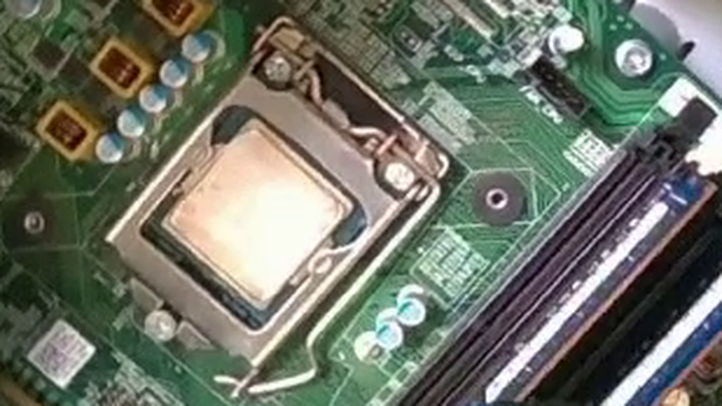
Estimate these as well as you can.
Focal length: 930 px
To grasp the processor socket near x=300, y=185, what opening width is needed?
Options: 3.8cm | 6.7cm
6.7cm

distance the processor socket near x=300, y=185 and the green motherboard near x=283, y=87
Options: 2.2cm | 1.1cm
2.2cm

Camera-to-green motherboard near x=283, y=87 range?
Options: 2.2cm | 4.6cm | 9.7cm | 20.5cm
20.5cm

